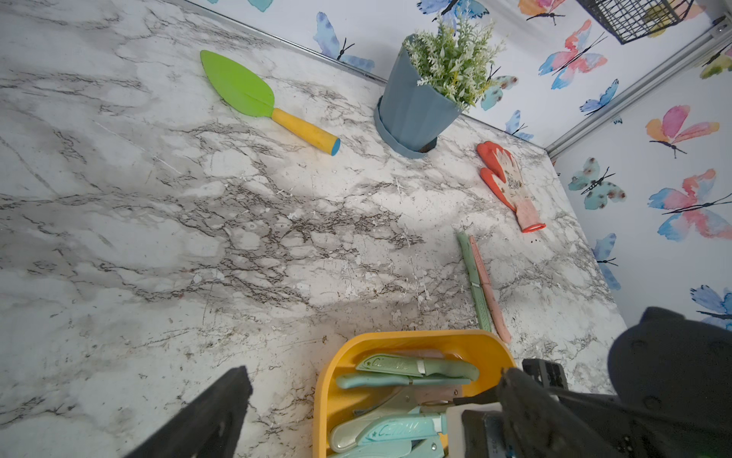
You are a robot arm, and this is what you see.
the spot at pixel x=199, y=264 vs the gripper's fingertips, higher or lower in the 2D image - higher
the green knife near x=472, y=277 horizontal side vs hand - right
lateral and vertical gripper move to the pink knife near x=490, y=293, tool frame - 20 cm right, 18 cm down
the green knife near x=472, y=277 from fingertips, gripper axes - 17 cm right, 16 cm down, 28 cm forward
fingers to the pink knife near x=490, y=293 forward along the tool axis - 27 cm
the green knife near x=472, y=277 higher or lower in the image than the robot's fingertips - higher
